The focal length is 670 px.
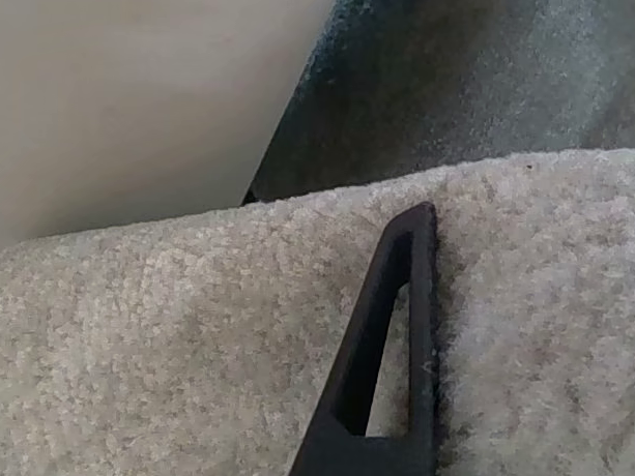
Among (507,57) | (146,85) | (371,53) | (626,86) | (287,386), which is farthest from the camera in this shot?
(371,53)

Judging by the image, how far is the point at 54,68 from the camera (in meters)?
0.245

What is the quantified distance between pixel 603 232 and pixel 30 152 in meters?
0.222

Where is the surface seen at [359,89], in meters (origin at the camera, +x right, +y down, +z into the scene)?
(0.038, -0.128, 0.580)

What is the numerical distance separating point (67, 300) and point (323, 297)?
85 millimetres

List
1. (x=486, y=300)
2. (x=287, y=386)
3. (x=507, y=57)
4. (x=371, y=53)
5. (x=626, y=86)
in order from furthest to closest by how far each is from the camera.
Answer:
(x=371, y=53) → (x=507, y=57) → (x=626, y=86) → (x=287, y=386) → (x=486, y=300)

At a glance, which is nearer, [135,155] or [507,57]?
[135,155]

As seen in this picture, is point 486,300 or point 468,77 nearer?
point 486,300

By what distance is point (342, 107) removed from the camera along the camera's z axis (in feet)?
1.978

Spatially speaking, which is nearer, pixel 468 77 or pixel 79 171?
pixel 79 171

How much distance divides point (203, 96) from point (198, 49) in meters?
0.025

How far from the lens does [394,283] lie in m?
0.120

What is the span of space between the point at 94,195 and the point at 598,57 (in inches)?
10.65

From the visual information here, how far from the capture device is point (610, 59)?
34.9 cm

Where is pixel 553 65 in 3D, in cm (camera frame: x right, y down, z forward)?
(14.3, -10.5, 38.8)

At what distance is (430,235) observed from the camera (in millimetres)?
125

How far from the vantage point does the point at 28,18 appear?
8.94 inches

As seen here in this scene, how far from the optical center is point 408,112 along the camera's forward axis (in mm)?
521

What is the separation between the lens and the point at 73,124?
0.878 ft

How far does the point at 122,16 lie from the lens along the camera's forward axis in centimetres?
23.9

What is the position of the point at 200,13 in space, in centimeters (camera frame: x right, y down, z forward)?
(-4.0, -8.0, 25.1)

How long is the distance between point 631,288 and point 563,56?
1.040 ft
